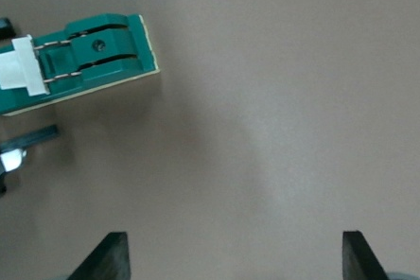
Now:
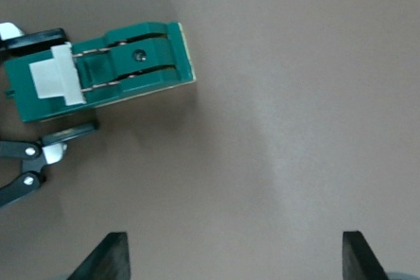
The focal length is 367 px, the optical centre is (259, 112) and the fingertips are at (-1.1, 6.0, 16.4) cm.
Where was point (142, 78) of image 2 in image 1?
[102, 67]
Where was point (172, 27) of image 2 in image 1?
[133, 19]
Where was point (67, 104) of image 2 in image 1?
[30, 95]
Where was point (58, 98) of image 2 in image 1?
[21, 89]
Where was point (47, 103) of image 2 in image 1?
[11, 94]
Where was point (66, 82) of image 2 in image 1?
[28, 73]
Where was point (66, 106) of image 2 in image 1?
[30, 97]
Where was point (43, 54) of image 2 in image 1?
[5, 47]
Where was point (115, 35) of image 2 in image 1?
[75, 27]
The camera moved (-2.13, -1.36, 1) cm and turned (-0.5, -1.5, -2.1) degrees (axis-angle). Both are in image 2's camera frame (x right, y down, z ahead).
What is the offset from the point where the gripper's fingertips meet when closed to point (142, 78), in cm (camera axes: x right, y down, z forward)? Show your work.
Match in image 1: (102, 67)
Lens distortion: small
Corrected for the turn = (102, 67) rotated by (0.5, 1.5, 2.1) degrees = (115, 59)
Disparity in x = 115 − 142 = -27 px
Pixels from centre = 115 − 259 = -144 px
Depth = (focal length × move right − pixels from centre × move ahead) ÷ disparity = (367 × (-2.13) − (-144) × 1) ÷ (-27) = (-781.71 − (-144)) ÷ (-27) = -637.71 ÷ (-27) = 23.6 cm
Right of the camera = (x − centre x) × depth ÷ focal length = (142 − 259) × 23.6 ÷ 367 = -7.5 cm
Down from the camera = (y − centre y) × depth ÷ focal length = (78 − 112) × 23.6 ÷ 367 = -2.2 cm
From the fingertips = (right, down, depth) − fingertips = (-7.5, -2.2, 23.6) − (-1.1, 6.0, 16.4) = (-6.4, -8.2, 7.2) cm
Between the fingers? no
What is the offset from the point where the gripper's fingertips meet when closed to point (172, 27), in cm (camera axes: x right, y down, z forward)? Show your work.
Match in image 1: (133, 19)
Lens distortion: small
Corrected for the turn = (133, 19) rotated by (0.5, 1.5, 2.1) degrees = (147, 12)
Disparity in x = 147 − 172 = -25 px
Pixels from centre = 147 − 259 = -112 px
Depth = (focal length × move right − pixels from centre × move ahead) ÷ disparity = (367 × (-2.13) − (-112) × 1) ÷ (-25) = (-781.71 − (-112)) ÷ (-25) = -669.71 ÷ (-25) = 26.8 cm
Right of the camera = (x − centre x) × depth ÷ focal length = (172 − 259) × 26.8 ÷ 367 = -6.4 cm
Down from the camera = (y − centre y) × depth ÷ focal length = (27 − 112) × 26.8 ÷ 367 = -6.2 cm
From the fingertips = (right, down, depth) − fingertips = (-6.4, -6.2, 26.8) − (-1.1, 6.0, 16.4) = (-5.3, -12.2, 10.4) cm
Between the fingers? no
